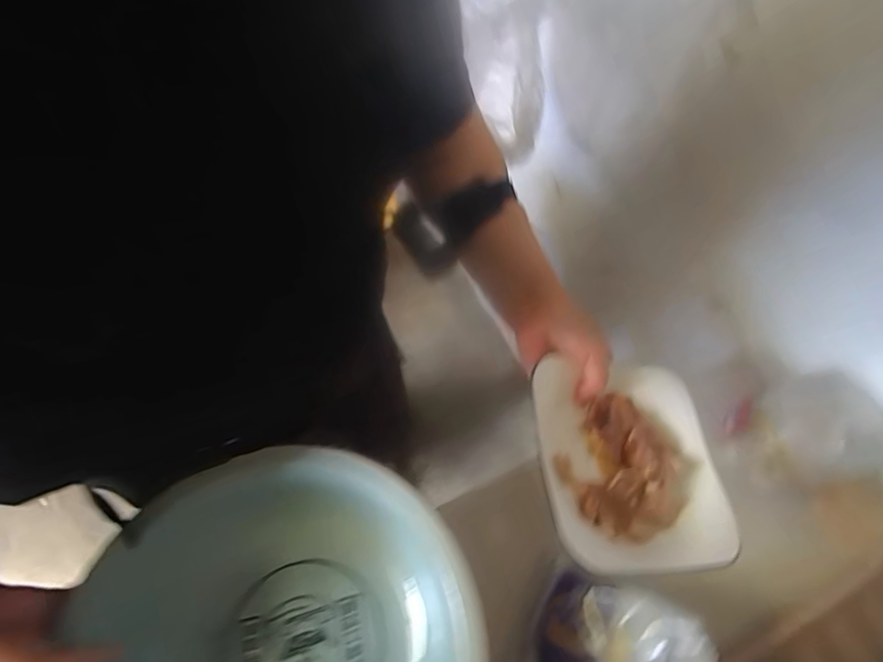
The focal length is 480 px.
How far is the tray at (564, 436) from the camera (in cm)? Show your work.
Opposite edges: (632, 366), (632, 577)
Actual span ≈ 16.9 cm
Apparent span = 577 - 366 = 211 px
Depth = focal length × actual span / apparent span = 480 × 16.9 / 211 = 38.4 cm
